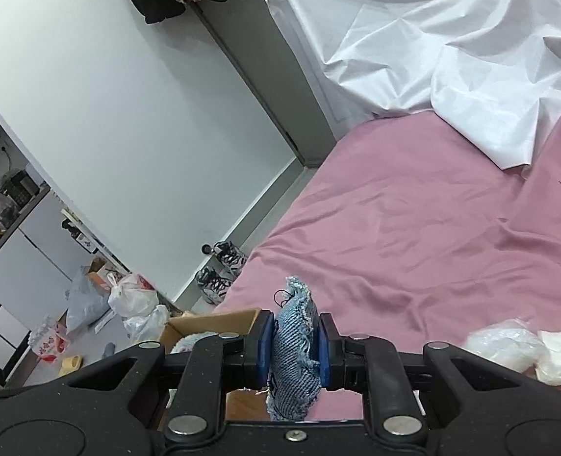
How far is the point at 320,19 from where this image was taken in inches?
25.45

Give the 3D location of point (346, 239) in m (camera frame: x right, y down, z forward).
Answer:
(0.083, 0.014, 0.458)

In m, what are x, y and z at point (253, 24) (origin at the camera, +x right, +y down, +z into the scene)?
(-0.112, -0.793, 1.268)

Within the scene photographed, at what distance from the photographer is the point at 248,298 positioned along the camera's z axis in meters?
0.486

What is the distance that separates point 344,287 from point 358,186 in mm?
195

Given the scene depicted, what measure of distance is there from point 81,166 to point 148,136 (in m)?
0.288

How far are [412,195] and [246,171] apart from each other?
1224 millimetres

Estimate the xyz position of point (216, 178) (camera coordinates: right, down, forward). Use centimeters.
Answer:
(-26.7, -20.7, 151.6)

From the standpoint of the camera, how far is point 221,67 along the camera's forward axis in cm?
147.9

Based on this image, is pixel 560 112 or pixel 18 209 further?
pixel 18 209

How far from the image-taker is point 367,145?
1.944 feet

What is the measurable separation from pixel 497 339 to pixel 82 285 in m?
2.184

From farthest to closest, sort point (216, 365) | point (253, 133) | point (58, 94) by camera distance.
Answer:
point (253, 133) → point (58, 94) → point (216, 365)

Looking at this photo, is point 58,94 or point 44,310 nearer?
point 58,94

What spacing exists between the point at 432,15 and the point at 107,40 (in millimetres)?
1152

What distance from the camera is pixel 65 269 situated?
2137mm

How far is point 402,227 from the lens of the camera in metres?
0.411

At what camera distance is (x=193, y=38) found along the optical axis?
1.379 m

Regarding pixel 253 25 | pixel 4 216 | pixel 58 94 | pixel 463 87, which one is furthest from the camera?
pixel 4 216

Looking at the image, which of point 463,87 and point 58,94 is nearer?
point 463,87

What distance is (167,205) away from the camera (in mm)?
1393

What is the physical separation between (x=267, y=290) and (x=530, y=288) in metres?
0.319

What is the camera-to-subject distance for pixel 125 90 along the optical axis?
1236 mm
